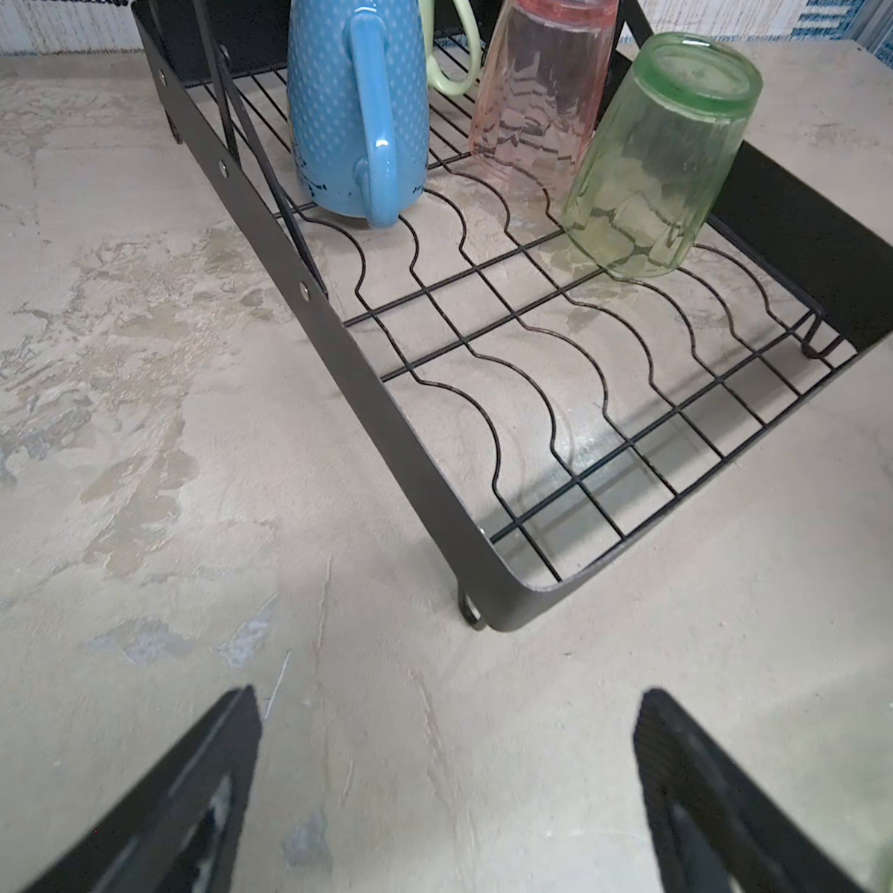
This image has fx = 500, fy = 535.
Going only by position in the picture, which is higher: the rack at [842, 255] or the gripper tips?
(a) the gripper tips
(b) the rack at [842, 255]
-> (b) the rack at [842, 255]
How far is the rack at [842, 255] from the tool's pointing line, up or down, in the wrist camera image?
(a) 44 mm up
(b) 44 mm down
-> (a) 44 mm up
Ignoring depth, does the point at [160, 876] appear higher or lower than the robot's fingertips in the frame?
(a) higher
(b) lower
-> (b) lower
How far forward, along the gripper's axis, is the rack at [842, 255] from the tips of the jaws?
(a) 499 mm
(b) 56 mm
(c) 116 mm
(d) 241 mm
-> (d) 241 mm
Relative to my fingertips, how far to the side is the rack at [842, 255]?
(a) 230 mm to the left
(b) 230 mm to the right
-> (b) 230 mm to the right
